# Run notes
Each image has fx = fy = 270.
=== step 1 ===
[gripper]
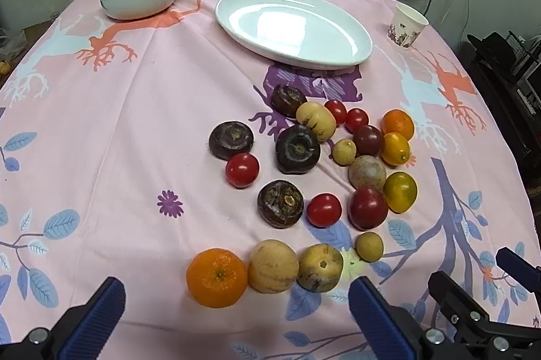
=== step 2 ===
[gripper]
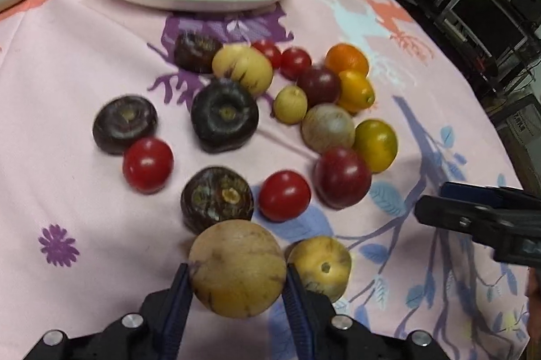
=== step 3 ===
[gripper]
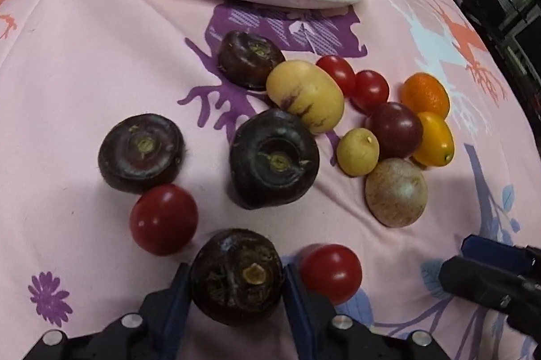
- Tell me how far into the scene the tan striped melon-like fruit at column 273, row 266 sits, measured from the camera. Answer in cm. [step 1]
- 19.6 centimeters
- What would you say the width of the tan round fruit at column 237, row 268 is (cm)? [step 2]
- 3.8 centimeters
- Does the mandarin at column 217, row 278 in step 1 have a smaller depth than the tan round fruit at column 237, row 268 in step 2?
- No
